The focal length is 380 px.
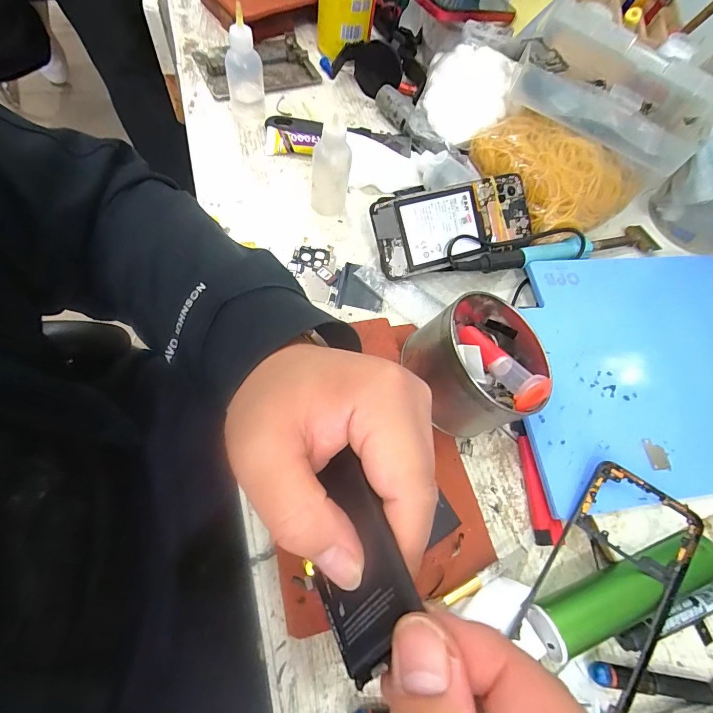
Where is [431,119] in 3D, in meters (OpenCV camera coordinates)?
(0.081, -0.257, 0.418)

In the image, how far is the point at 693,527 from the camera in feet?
0.872

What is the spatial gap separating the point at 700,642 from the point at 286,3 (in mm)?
740

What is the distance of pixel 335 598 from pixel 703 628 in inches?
12.34

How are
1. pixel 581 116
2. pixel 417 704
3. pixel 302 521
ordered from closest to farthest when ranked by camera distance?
pixel 417 704
pixel 302 521
pixel 581 116

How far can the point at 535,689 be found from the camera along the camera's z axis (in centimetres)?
10.2

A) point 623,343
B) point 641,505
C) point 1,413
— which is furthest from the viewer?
point 623,343

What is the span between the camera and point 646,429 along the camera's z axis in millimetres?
312

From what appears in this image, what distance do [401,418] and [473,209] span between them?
0.949 ft

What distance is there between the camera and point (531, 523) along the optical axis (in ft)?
0.961

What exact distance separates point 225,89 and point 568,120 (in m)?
0.366

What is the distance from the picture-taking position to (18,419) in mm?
242

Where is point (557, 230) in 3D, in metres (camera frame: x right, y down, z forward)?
(0.197, -0.123, 0.377)

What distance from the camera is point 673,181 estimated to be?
0.416 meters

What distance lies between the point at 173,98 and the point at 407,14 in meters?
0.389

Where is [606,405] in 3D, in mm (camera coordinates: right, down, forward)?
(206, 40, 317)

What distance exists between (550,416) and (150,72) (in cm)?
126.3

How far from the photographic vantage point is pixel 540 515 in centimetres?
28.8

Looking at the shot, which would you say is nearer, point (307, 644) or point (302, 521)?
point (302, 521)

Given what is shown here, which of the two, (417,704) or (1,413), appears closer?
(417,704)

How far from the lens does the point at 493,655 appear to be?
109 millimetres

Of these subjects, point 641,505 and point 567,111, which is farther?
point 567,111

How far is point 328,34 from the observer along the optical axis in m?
0.467
